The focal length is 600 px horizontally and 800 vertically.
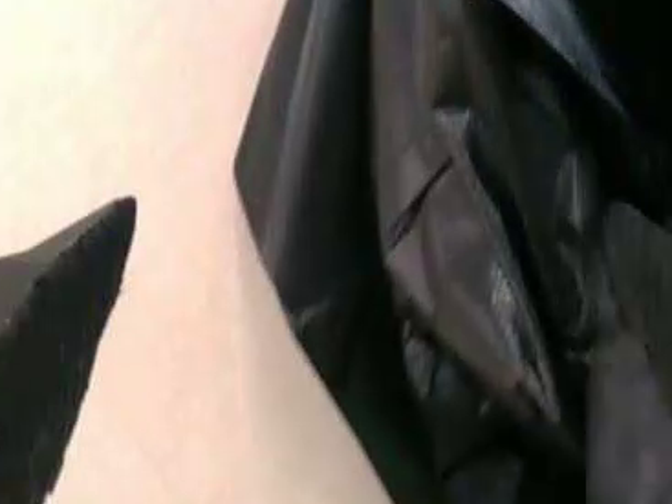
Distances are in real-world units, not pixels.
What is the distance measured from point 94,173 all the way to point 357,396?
0.12 metres

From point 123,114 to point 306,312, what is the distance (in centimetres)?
9.6

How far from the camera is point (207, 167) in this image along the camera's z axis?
243 mm

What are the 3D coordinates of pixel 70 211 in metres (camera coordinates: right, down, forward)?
(-0.107, -0.012, 0.236)

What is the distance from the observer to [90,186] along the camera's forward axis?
0.773 ft

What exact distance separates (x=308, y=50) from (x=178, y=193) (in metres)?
0.08

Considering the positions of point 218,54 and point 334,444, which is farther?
point 334,444

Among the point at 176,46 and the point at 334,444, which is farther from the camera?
the point at 334,444

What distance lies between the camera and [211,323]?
260mm

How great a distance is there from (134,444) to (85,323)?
18.4cm

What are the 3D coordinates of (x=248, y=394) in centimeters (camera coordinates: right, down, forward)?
(-3.9, 4.9, 27.2)

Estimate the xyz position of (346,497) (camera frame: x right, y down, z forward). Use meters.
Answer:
(0.006, 0.091, 0.296)

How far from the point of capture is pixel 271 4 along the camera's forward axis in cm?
23.3

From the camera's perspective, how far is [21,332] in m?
0.08

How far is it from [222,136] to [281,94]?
39mm

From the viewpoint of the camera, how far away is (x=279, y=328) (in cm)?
26.8

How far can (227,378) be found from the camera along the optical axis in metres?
0.27

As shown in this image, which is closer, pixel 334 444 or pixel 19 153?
pixel 19 153

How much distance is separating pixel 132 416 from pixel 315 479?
0.09 m

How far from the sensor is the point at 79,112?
227 millimetres

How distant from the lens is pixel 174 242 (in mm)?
248
